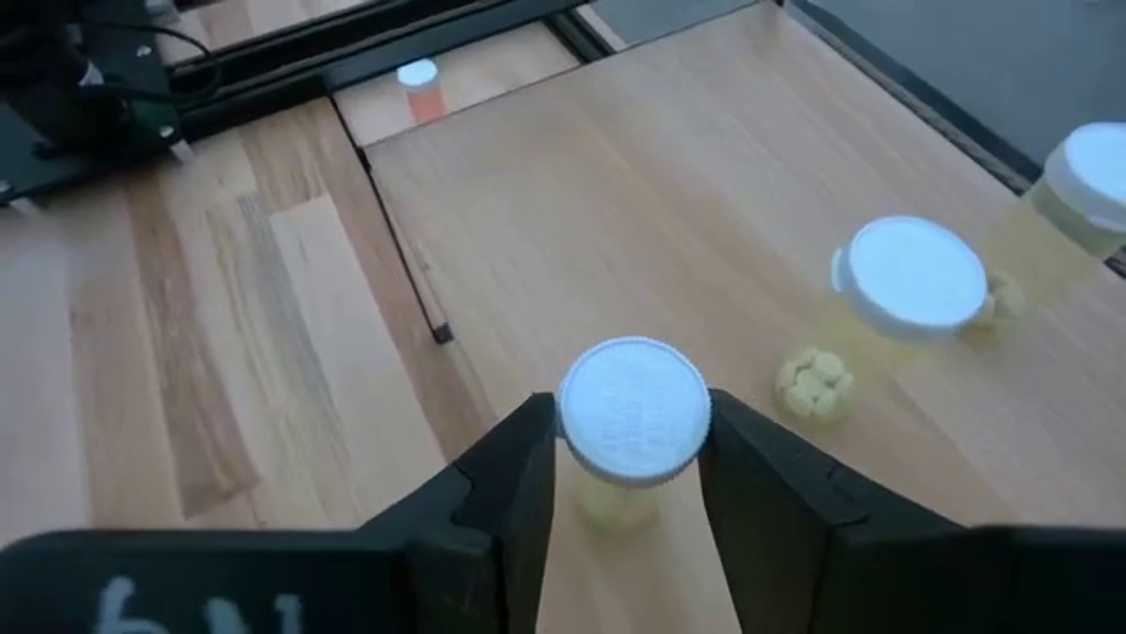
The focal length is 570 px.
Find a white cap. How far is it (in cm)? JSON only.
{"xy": [636, 398], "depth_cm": 10.0}
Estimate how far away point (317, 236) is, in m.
0.385
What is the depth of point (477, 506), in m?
0.063
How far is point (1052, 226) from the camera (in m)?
0.135
